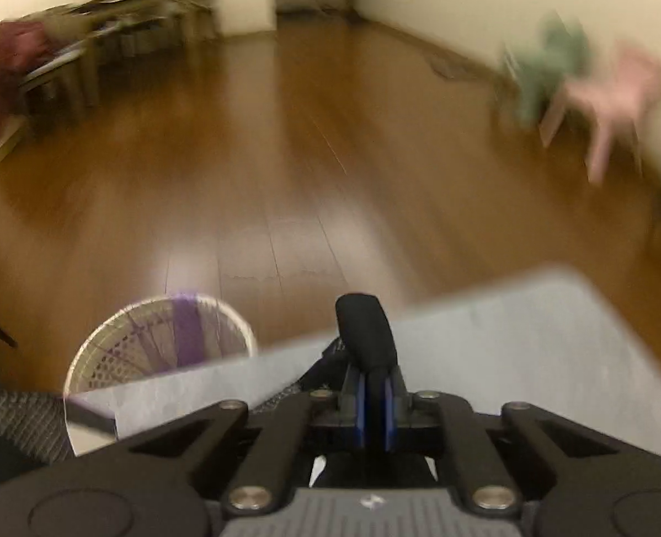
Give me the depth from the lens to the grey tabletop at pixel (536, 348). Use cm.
I'd estimate 26.5 cm.

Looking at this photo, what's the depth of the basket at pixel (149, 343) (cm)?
It's about 56.4 cm away.

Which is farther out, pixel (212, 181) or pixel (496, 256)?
Pixel (212, 181) is deeper.

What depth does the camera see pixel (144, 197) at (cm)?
I'd say 131.2 cm.

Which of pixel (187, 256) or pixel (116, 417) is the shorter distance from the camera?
Going with pixel (116, 417).

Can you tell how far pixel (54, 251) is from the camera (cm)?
Depth: 115.1 cm.

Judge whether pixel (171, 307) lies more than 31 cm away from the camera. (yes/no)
Yes

